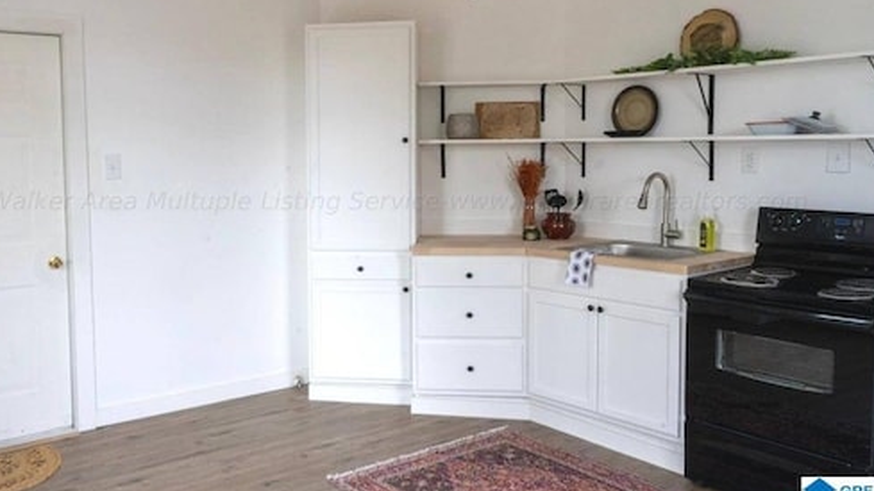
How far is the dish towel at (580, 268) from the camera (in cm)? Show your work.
Edges: (580, 248), (580, 287)
Real size ~ 17.6 cm
Apparent size = 287 - 248 = 39 px
Focal length ~ 760 px
Depth = focal length * real size / apparent size = 760 * 17.6 / 39 = 343.0 cm
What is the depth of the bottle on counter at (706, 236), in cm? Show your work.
Edges: (707, 217), (706, 251)
Real size ~ 16.0 cm
Apparent size = sqrt((707 - 706)**2 + (251 - 217)**2) = 34 px
Depth = focal length * real size / apparent size = 760 * 16.0 / 34 = 357.6 cm
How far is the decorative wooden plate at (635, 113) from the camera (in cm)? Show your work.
Edges: (635, 84), (635, 136)
Real size ~ 26.9 cm
Apparent size = 136 - 84 = 52 px
Depth = focal length * real size / apparent size = 760 * 26.9 / 52 = 393.2 cm
